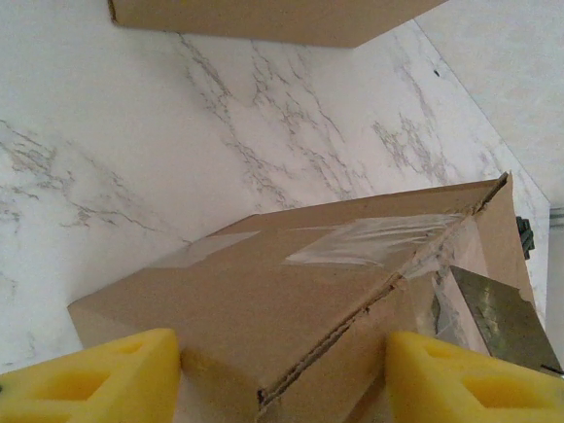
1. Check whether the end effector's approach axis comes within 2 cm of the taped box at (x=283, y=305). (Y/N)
Y
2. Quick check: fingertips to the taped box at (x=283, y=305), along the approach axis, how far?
The taped box at (x=283, y=305) is 0.008 m ahead.
